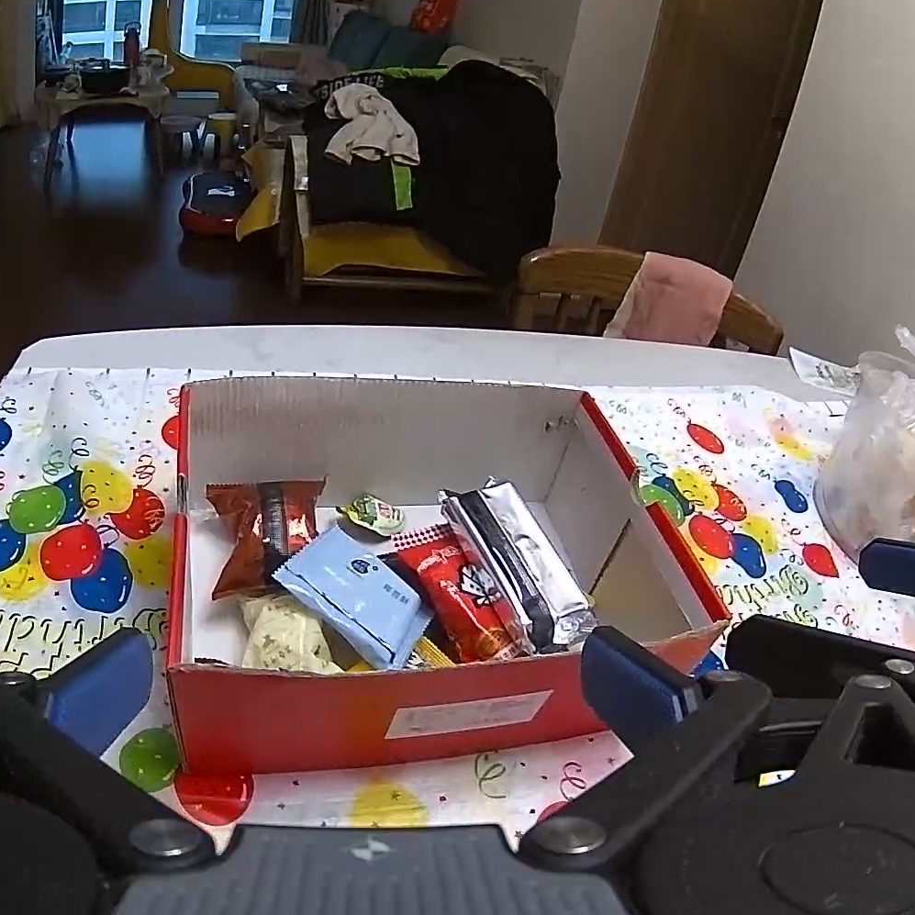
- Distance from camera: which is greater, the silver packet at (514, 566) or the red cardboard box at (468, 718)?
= silver packet
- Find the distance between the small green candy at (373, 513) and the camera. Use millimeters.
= 480
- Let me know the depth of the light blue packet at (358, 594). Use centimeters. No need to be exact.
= 38
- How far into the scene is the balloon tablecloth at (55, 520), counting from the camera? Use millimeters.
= 449
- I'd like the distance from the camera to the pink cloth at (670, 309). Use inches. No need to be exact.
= 38
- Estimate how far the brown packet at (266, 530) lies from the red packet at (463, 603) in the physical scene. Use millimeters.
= 123
